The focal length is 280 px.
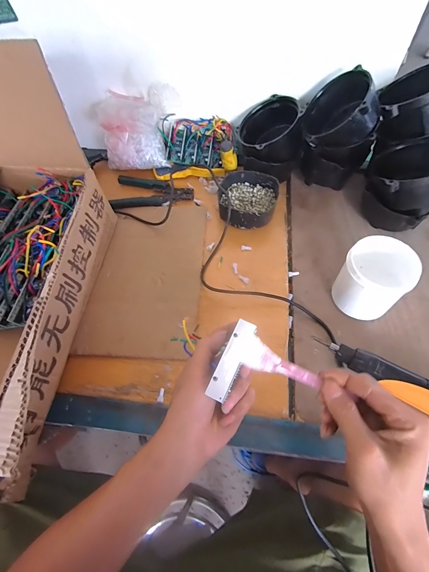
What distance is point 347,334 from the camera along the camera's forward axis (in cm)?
46.2

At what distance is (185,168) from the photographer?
673mm

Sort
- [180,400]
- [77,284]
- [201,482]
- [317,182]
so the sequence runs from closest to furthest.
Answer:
[180,400] < [77,284] < [317,182] < [201,482]

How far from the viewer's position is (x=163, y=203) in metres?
0.625

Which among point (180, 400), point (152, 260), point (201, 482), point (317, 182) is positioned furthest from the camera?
point (201, 482)

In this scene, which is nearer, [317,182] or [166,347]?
[166,347]

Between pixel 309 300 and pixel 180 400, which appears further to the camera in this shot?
pixel 309 300

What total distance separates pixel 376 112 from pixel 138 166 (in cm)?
49.1

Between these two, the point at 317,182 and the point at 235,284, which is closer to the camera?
the point at 235,284

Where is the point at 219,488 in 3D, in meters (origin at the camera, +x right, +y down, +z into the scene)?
(0.017, 0.708, 0.998)

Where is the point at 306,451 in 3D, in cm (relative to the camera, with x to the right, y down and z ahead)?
(12.3, 22.2, 38.2)

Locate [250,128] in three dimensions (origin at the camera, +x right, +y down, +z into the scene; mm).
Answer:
(80, -344, 622)

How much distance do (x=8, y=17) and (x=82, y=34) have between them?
0.433 ft

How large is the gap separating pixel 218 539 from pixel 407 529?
13.70 inches

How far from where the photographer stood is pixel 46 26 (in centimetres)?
57.0

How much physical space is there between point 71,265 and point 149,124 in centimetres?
35.5

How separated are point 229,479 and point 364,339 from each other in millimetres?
842

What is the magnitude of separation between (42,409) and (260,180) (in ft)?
1.809

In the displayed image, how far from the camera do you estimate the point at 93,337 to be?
460 millimetres

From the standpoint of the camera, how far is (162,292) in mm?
510

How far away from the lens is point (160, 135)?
26.14 inches

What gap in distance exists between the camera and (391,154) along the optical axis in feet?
1.739

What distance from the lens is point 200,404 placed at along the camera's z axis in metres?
0.276
